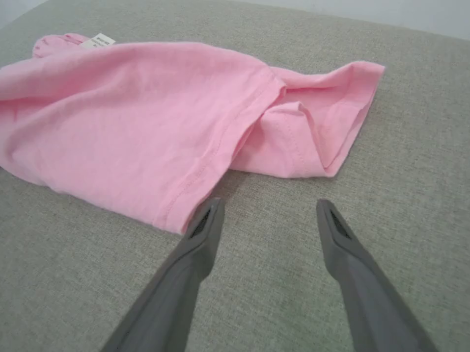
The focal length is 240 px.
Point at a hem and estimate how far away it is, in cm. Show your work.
Position in the image: (188, 195)
Edge pixels: (165, 229), (273, 73)
Span in the image = √((273 - 165)² + (229 - 73)²) = 190 px
True span ≈ 11.9 cm
Depth = focal length × true span / span in the image = 240 × 11.9 / 190 = 15.0 cm
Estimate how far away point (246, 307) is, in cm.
12.8
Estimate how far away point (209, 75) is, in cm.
16.6
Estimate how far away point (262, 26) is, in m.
0.276
